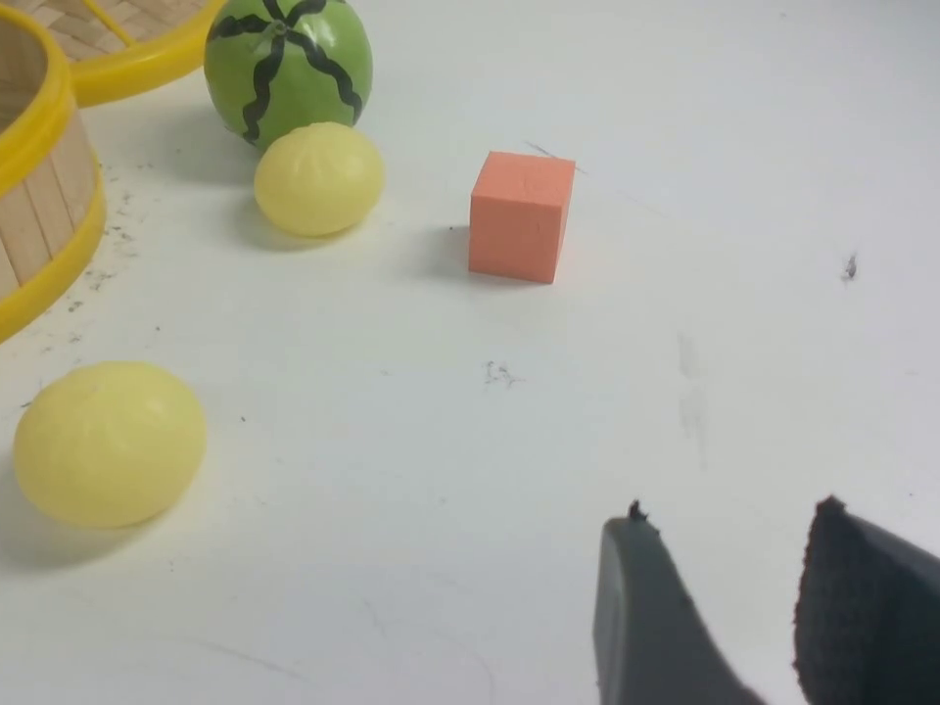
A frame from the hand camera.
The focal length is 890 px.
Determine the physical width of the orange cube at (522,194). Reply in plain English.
3.5 cm
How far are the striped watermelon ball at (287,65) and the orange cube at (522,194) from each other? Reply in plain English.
That's roughly 11.7 cm.
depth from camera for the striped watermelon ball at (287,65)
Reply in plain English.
It's roughly 36.6 cm from the lens.
